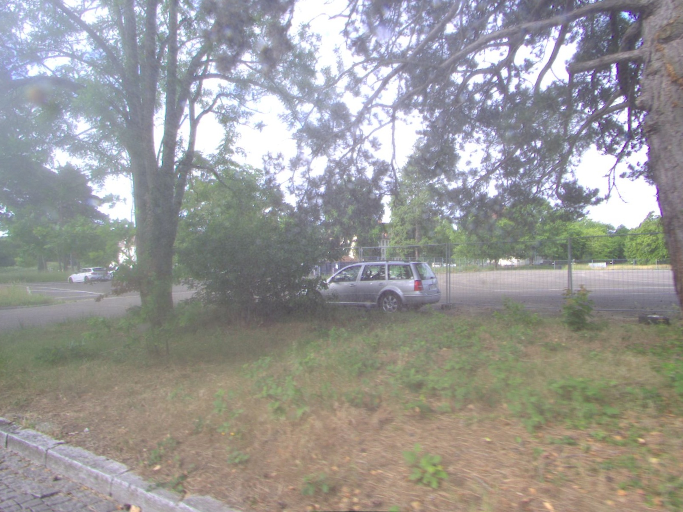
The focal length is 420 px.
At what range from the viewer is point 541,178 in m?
10.6

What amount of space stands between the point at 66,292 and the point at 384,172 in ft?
70.1

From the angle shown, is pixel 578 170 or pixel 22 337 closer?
pixel 22 337

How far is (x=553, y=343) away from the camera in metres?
5.75

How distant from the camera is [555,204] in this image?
38.0 feet

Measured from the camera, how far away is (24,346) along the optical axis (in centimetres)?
658

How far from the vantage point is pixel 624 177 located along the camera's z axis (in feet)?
36.8

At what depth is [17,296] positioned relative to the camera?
691 inches

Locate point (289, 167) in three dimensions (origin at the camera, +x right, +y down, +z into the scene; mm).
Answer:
(-1006, -1643, 8215)

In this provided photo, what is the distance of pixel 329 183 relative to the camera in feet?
28.2

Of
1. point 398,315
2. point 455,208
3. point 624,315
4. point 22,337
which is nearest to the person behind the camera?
point 22,337

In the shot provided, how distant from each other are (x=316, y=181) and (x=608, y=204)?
22.4 feet

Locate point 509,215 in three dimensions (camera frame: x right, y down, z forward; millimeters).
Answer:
(4871, -1138, 12029)

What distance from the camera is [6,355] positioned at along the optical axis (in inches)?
243

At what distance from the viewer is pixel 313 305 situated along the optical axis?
9.99 meters

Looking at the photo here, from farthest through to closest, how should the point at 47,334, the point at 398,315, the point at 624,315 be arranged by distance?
the point at 624,315 → the point at 398,315 → the point at 47,334

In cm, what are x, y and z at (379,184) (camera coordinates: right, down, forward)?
(81, -148, 898)

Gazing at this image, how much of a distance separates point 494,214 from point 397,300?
4038mm

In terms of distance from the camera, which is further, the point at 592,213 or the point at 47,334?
the point at 592,213

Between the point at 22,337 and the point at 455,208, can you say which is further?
the point at 455,208

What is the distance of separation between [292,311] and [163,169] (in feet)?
12.8

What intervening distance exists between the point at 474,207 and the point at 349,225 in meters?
4.28

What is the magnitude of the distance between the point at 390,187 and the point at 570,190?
5.05m
